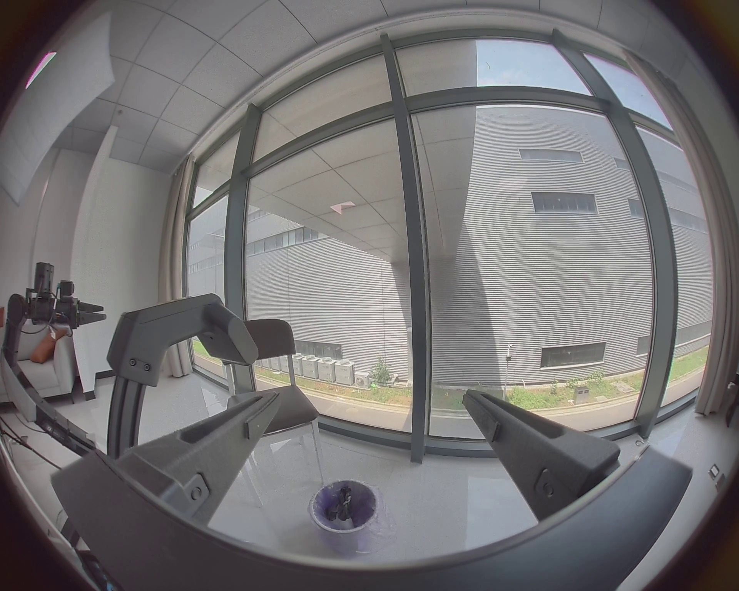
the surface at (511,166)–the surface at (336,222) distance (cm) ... 102.5
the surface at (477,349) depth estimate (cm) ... 88.8
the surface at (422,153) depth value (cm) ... 92.7
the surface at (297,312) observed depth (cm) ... 130.2
